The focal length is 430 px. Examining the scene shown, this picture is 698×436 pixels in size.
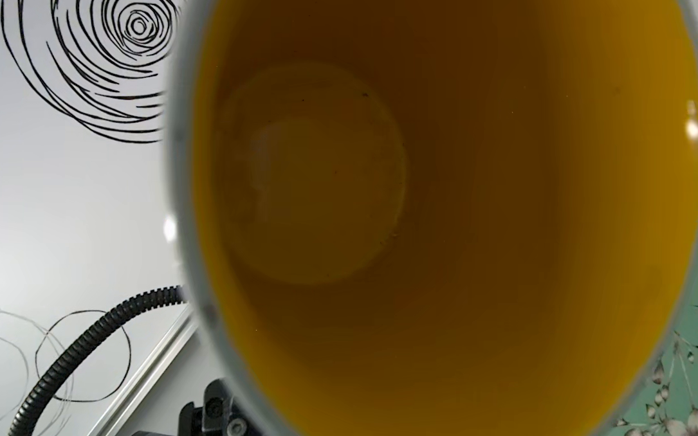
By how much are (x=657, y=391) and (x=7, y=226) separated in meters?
0.79

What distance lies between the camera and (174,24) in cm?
62.9

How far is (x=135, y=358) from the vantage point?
633 millimetres

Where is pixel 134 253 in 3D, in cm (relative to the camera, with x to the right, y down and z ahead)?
(-29.6, 4.7, 63.0)

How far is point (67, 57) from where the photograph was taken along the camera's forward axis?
23.98 inches

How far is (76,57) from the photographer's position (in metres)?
0.61

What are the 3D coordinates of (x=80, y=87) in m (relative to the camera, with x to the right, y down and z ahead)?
(-0.360, -0.166, 0.613)

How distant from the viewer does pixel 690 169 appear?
6.4cm

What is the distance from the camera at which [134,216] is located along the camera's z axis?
62.8 cm

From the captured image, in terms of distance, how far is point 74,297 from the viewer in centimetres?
62.1

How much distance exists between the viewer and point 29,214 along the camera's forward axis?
608mm

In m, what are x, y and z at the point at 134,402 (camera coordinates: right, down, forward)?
(-0.296, 0.242, 0.630)

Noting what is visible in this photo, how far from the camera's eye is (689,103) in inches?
2.48
